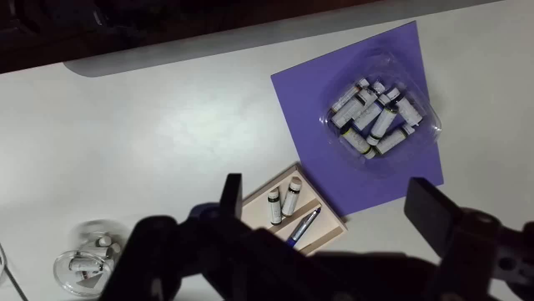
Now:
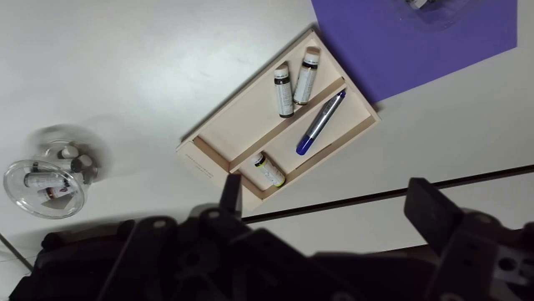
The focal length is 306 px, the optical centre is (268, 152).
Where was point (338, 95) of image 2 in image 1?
[315, 211]
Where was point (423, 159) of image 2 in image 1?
hidden
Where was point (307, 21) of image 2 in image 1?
[292, 160]
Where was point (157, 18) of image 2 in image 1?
[187, 153]
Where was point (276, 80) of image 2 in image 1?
[269, 199]
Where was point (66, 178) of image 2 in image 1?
[102, 264]
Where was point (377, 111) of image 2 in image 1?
[344, 222]
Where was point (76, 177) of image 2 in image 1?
[109, 263]
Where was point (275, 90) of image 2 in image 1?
[269, 205]
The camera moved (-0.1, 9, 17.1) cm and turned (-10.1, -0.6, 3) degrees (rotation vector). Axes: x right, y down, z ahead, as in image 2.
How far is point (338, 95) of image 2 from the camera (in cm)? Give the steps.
Match in image 1: (315, 211)
Lens distortion: small
With the camera's turn undone = (315, 211) rotated by (10.1, 0.6, -3) degrees = (319, 154)
Disparity in y = 154 - 95 = 59 px
Pixels from centre = 154 - 152 = 2 px
Depth = (focal length * move down - pixels from centre * move ahead) / disparity = (306 * 9 - 2 * 17.1) / 59 = (2754 - 34.2) / 59 = 2719.8 / 59 = 46.1 cm
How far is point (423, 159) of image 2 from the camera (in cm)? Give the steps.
Match in image 1: hidden, so can't triangulate
Estimated depth ~ 55.8 cm
